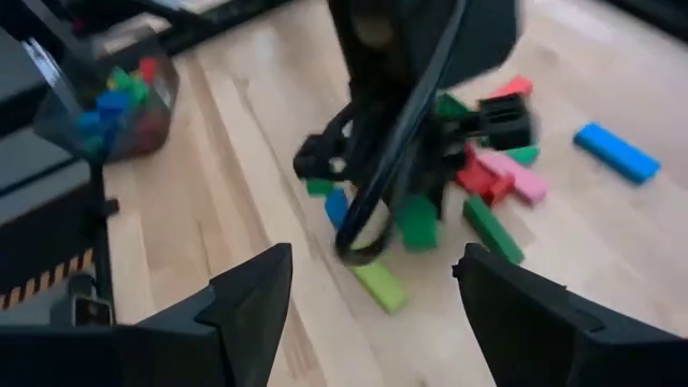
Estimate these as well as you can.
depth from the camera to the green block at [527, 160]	0.361 m.
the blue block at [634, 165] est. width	0.028 m.
